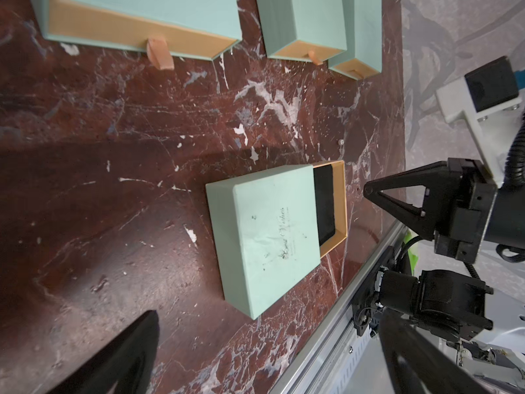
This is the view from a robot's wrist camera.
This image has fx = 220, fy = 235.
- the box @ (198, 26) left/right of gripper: Left
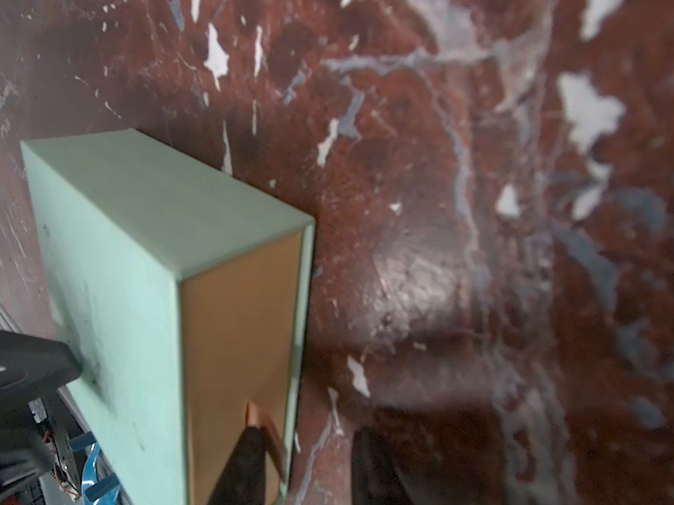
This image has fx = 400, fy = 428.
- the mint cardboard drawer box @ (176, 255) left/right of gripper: Left
